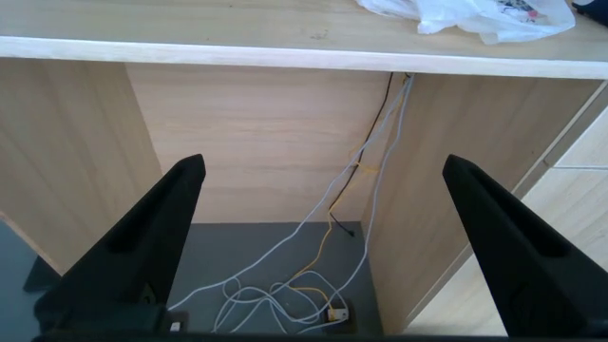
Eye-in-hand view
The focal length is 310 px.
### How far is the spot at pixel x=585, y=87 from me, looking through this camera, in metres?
0.378 metres

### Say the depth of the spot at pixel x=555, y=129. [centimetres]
41.8 centimetres

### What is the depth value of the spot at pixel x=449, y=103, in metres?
0.666 metres

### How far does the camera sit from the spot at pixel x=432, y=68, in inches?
11.5 inches

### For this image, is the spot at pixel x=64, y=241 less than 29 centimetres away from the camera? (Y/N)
N

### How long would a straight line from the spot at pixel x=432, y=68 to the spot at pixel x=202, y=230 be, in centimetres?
113.3 centimetres

